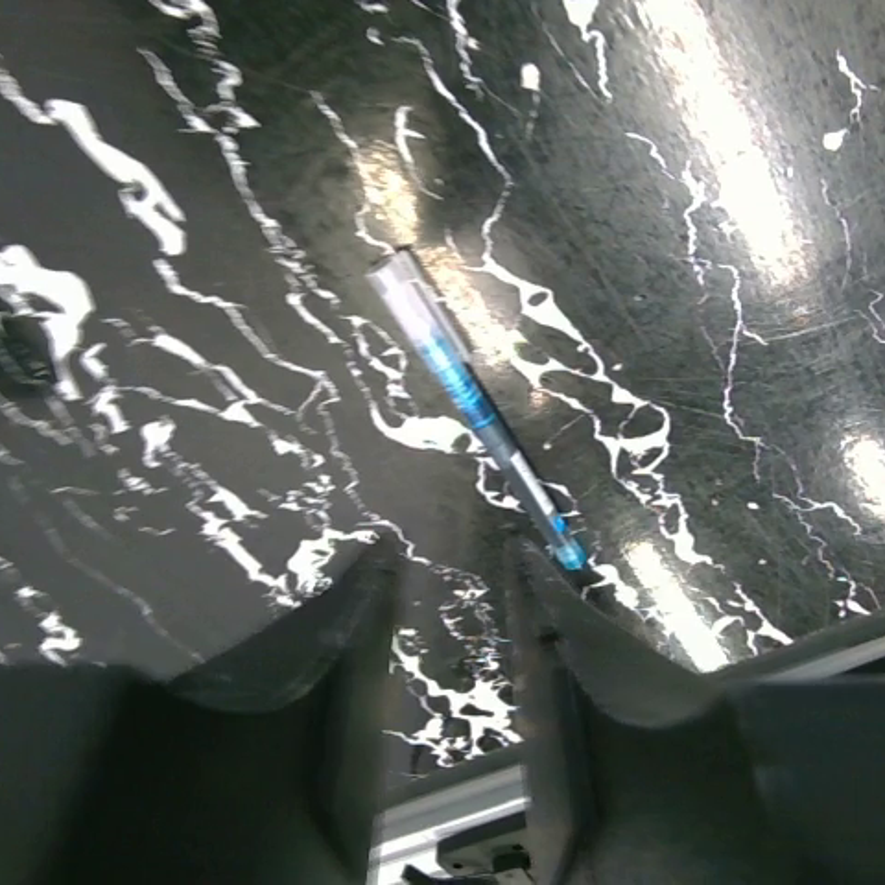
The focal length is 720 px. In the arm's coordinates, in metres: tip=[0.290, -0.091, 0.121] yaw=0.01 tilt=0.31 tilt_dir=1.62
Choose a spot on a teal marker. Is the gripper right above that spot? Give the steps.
Teal marker: at (397, 277)
Spot straight below the gripper: (463, 335)
Offset right in the image ≈ -0.021 m
Offset up in the image ≈ 0.021 m
Image right, in the arm's axes = (cos(yaw), sin(yaw)) = (cos(0.01), sin(0.01)) = (1.000, 0.010)
Image up, in the arm's axes = (-sin(yaw), cos(yaw)) = (-0.010, 1.000)
Move = offset right × image right + offset up × image up = -0.021 × (1.000, 0.010) + 0.021 × (-0.010, 1.000) = (-0.021, 0.021) m
New position = tip + move = (0.290, -0.091) + (-0.021, 0.021) = (0.269, -0.070) m
Distance to move = √((-0.021)² + 0.021²) = 0.030 m
Lined up (within 0.02 m)? 0.030 ≥ 0.02, so no
